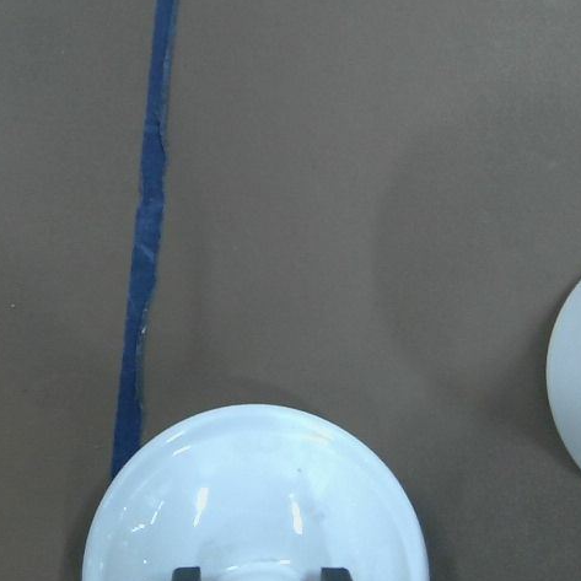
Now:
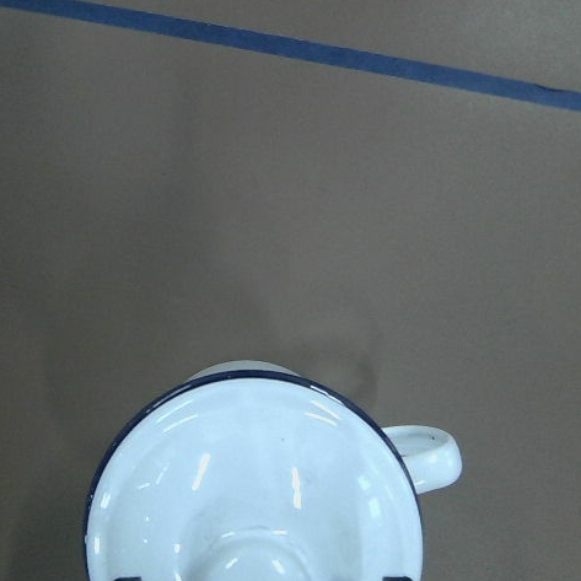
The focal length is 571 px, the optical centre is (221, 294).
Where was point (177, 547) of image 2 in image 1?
out of view
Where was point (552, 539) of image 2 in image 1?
out of view
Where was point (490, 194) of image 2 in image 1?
out of view
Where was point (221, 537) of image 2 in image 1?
moved
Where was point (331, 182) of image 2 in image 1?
out of view
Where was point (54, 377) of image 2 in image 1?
[391, 289]
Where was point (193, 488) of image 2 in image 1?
moved
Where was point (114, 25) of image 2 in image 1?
out of view
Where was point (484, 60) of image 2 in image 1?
out of view
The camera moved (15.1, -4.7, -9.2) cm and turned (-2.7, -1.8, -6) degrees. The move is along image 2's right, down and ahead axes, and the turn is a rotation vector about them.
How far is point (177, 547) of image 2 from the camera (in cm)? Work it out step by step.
Match in image 1: out of view, so can't triangulate
Depth by eye ~ 17.5 cm
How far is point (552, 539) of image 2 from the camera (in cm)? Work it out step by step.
Match in image 1: out of view, so can't triangulate
Depth by eye ~ 28.2 cm
